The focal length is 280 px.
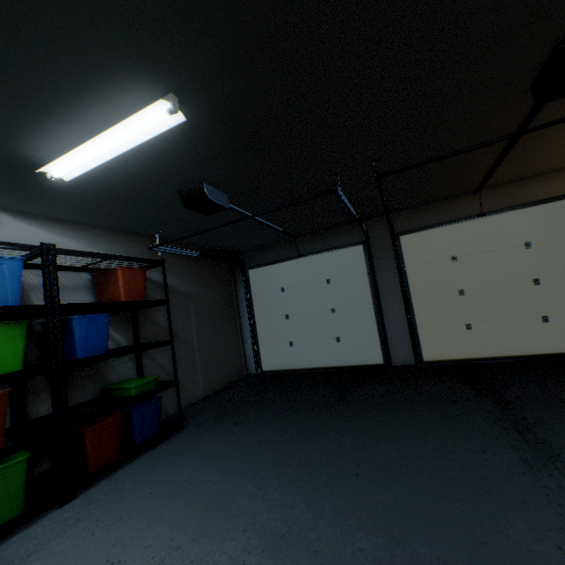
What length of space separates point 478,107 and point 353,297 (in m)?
3.17

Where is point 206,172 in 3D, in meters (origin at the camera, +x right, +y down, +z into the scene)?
(-0.67, -0.97, 2.48)

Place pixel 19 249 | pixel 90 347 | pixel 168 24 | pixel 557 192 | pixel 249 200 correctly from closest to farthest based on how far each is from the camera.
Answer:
pixel 168 24, pixel 19 249, pixel 90 347, pixel 249 200, pixel 557 192

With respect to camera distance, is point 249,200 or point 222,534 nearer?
point 222,534

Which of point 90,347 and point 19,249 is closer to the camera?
point 19,249

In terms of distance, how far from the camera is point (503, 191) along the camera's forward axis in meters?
4.09

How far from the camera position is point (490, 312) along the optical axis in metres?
4.09

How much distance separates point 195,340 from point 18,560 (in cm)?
296

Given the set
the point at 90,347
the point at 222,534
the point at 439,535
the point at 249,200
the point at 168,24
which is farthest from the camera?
the point at 249,200

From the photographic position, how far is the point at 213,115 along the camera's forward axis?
1800 millimetres

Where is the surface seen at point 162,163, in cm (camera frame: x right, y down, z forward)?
(-95, -95, 225)

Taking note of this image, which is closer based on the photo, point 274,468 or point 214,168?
point 274,468

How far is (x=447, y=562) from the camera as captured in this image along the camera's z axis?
1.22 metres

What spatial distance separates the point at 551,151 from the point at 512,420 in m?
2.96

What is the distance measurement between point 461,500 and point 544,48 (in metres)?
2.64

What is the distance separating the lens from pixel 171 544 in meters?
1.56

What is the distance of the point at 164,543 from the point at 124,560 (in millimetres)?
201

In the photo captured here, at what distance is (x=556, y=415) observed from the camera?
7.54 feet

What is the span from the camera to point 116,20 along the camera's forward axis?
3.84ft

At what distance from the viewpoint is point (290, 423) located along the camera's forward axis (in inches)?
116

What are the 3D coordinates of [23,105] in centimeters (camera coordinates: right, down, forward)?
(-139, -95, 151)

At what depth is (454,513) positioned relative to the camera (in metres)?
1.48

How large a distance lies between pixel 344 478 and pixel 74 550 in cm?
166
